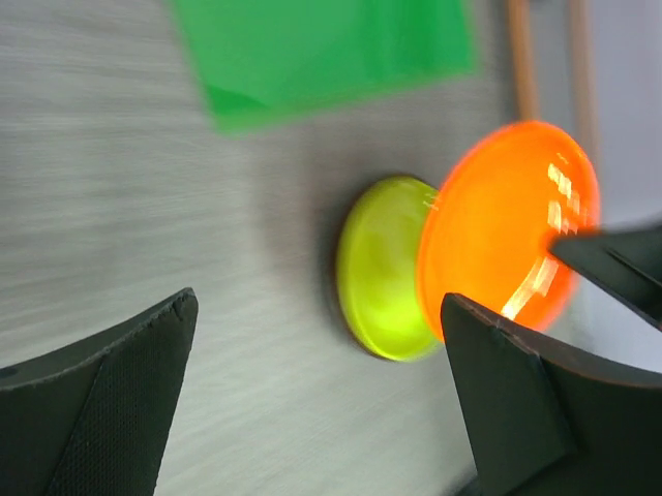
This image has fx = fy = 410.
is the lime green round plastic plate at (378,248) too far away for the fingertips if they can only reach 9 centimetres? (yes/no) yes
Which direction, right or left, would a robot push the lime green round plastic plate at (378,248) to get it to the orange plate at (522,188)? right
